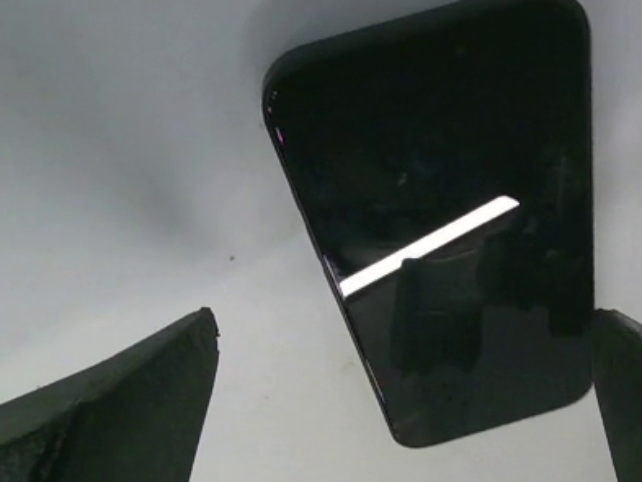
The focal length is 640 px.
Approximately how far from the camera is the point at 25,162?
0.148 metres

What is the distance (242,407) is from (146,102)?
0.343 feet

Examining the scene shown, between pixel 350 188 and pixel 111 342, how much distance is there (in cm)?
8.1

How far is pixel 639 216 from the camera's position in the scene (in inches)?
6.95

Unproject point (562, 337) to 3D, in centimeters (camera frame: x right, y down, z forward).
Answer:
(7.7, 3.1, 19.4)

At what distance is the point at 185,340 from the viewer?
0.135 m

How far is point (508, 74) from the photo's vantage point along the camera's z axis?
0.137m

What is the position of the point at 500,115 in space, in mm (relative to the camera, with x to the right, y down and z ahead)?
(41, -29, 143)

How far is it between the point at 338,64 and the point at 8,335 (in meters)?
0.113

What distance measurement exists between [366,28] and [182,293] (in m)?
0.084

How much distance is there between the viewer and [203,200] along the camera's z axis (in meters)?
0.158

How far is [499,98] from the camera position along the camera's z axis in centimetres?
14.0

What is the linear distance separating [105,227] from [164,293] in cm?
2.4

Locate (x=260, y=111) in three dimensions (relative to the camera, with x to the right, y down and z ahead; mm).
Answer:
(-13, -29, 146)

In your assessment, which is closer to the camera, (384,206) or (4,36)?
(4,36)

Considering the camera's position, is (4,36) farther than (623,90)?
No

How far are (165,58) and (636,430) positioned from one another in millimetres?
119

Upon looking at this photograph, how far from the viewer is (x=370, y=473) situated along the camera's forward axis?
9.32 inches

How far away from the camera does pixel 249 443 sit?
8.54 inches

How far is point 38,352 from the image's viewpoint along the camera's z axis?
0.595 feet
